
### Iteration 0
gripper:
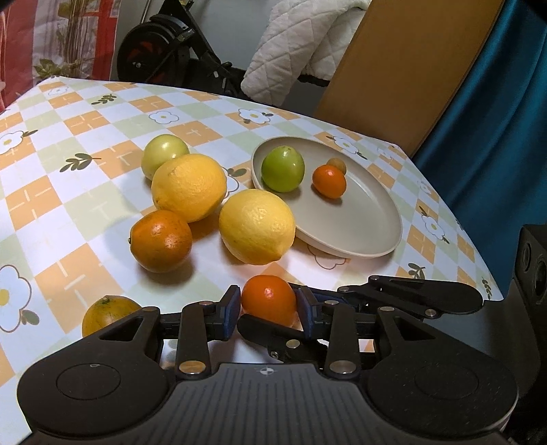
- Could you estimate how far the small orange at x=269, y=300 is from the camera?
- about 146mm
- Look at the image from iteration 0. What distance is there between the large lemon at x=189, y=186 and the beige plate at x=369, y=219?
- about 221mm
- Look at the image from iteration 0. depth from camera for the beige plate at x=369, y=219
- about 300mm

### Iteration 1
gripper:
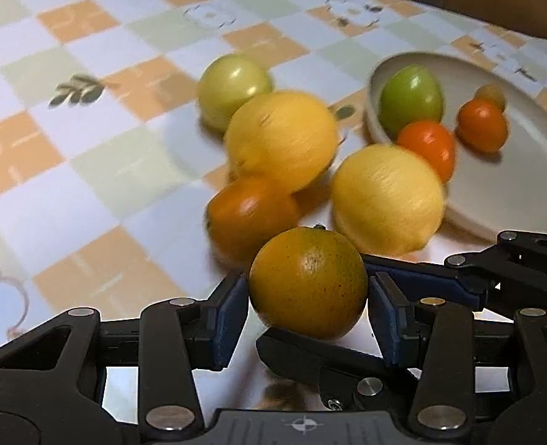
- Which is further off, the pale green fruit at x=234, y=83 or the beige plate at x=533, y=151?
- the beige plate
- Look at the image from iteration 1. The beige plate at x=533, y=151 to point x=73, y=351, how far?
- about 366mm

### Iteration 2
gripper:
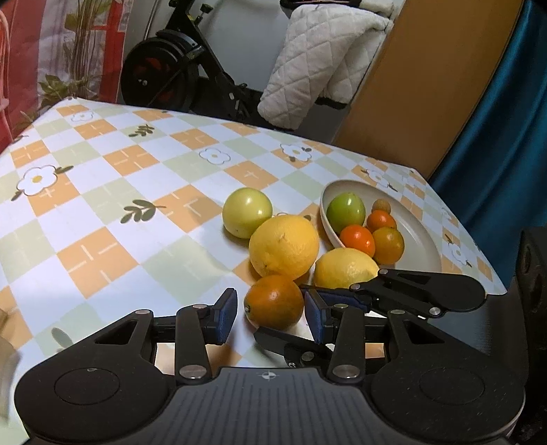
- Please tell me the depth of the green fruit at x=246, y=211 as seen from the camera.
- about 225mm
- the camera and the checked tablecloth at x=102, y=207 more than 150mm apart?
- yes
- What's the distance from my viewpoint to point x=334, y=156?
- about 484mm
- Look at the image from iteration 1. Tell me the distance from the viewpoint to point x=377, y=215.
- about 214mm
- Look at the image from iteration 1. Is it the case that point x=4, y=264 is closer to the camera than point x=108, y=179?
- yes

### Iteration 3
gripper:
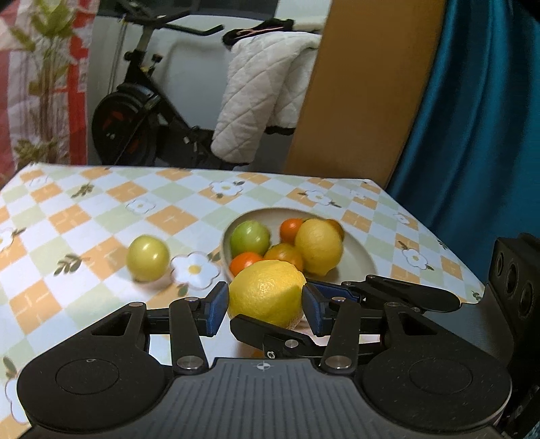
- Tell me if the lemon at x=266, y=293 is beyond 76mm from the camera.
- yes
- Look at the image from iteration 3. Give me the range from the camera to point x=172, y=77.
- about 1139mm
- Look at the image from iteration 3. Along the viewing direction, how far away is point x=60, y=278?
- about 204mm
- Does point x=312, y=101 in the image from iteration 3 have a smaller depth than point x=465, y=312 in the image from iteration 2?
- no
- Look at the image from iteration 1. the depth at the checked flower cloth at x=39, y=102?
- about 262mm
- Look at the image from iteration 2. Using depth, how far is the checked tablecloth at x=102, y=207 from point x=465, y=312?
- about 307mm
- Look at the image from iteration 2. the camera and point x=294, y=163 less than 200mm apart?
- no
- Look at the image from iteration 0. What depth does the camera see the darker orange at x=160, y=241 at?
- about 152mm
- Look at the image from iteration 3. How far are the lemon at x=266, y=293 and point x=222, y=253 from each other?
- about 126mm
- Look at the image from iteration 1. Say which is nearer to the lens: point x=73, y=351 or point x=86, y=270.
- point x=73, y=351
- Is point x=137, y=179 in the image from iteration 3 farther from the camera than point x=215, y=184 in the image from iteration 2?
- yes
